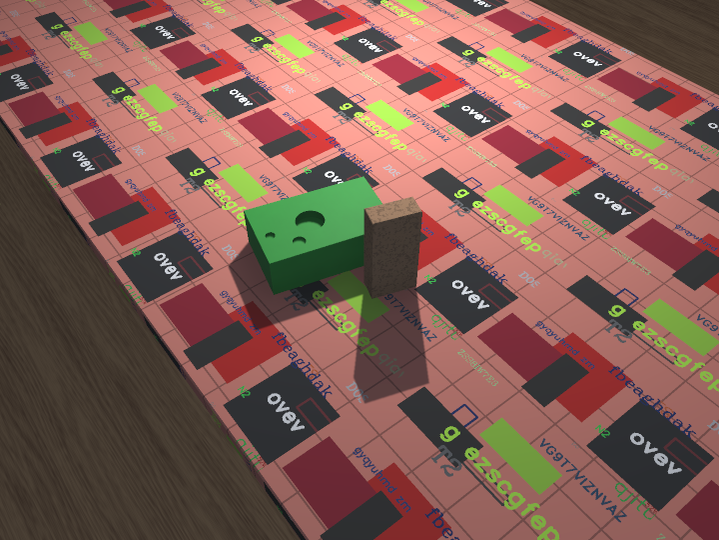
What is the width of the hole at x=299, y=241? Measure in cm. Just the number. 1.8
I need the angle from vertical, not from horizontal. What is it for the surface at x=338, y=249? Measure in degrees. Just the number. 0
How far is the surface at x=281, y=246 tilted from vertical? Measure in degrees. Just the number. 90
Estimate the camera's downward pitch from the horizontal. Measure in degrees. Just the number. 47
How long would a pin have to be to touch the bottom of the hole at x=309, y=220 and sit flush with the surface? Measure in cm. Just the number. 1.2
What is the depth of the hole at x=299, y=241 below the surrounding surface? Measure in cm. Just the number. 0.4
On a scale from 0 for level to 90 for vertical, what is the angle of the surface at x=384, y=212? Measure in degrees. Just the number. 0
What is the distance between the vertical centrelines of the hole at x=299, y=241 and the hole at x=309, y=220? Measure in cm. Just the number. 4.1
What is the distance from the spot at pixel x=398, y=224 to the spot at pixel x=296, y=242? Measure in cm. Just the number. 15.2
